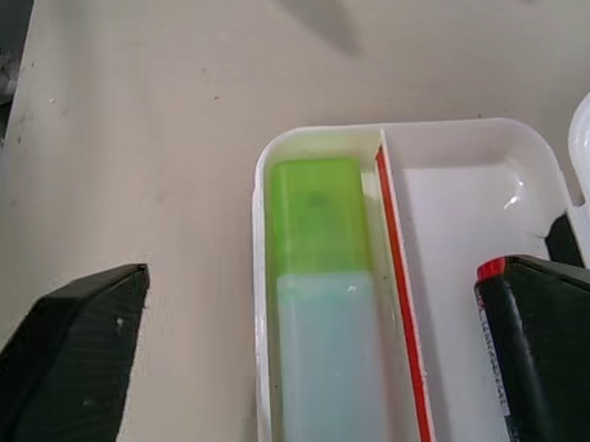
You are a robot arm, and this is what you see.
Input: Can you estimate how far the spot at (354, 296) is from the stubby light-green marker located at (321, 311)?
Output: 1.0 cm
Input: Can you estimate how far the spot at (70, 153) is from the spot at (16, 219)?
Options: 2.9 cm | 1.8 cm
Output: 2.9 cm
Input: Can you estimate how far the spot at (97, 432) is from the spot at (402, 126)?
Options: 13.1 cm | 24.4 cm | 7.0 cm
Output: 13.1 cm
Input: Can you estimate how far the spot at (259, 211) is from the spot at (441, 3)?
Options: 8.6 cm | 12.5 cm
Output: 12.5 cm
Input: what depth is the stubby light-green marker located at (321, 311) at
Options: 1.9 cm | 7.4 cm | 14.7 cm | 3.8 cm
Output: 14.7 cm
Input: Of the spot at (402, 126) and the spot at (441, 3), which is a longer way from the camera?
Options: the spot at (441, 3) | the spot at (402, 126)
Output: the spot at (441, 3)
